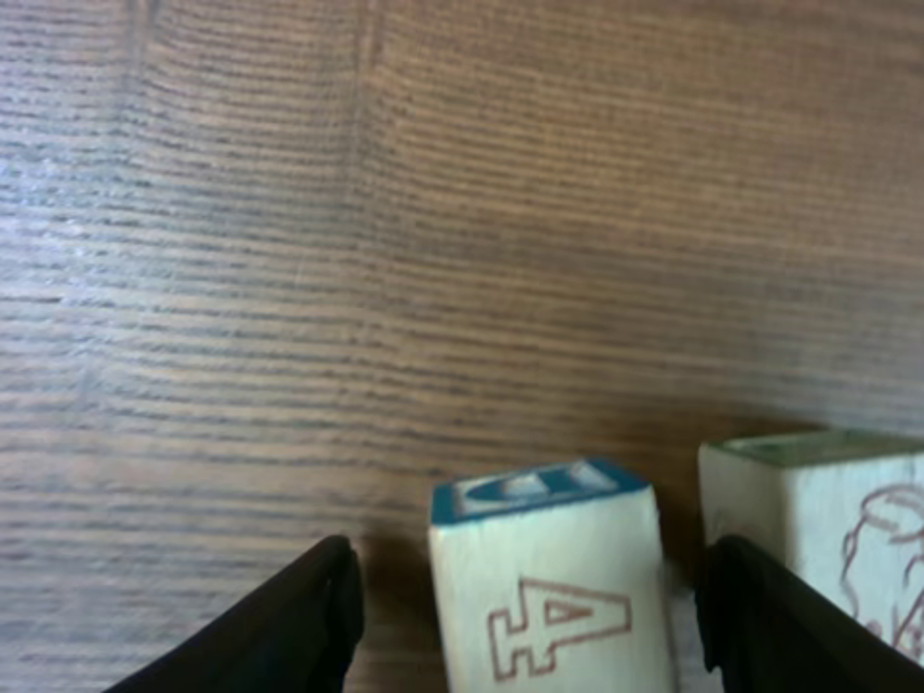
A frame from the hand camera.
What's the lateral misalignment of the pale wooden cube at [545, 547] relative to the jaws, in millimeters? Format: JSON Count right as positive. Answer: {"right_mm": 2}
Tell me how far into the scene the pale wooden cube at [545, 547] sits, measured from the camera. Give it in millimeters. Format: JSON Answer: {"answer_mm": 79}
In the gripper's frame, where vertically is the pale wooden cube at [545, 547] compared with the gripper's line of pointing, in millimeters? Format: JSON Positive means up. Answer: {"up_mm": 15}
